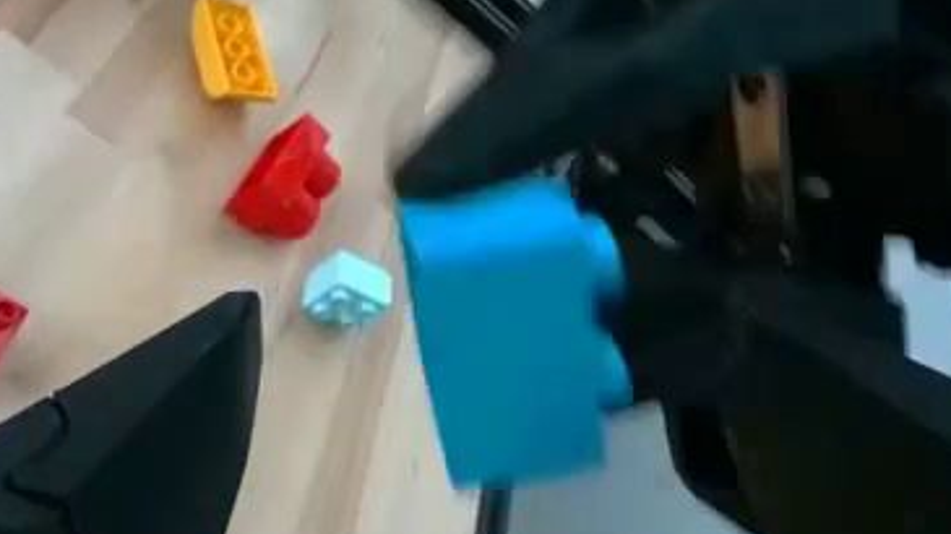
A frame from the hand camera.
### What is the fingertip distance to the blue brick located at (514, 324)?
1.2cm

